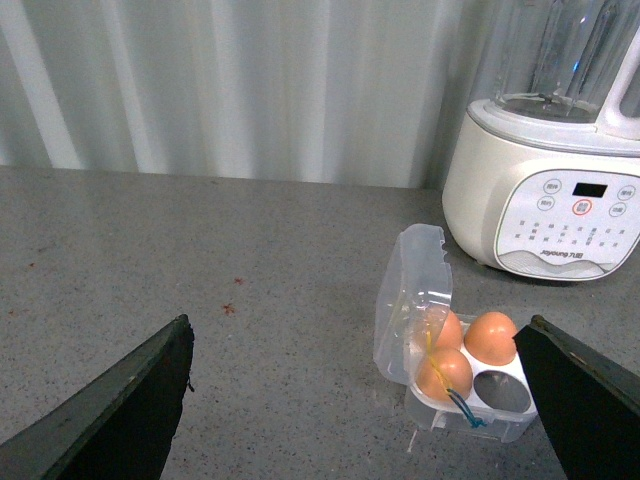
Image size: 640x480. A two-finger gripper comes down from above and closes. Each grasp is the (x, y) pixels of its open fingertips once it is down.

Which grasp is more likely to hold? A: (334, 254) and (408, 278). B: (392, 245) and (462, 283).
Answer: B

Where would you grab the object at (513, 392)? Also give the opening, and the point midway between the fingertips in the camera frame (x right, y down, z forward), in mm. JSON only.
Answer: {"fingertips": [[377, 257], [455, 280]], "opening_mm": 59, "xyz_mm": [71, 17, 295]}

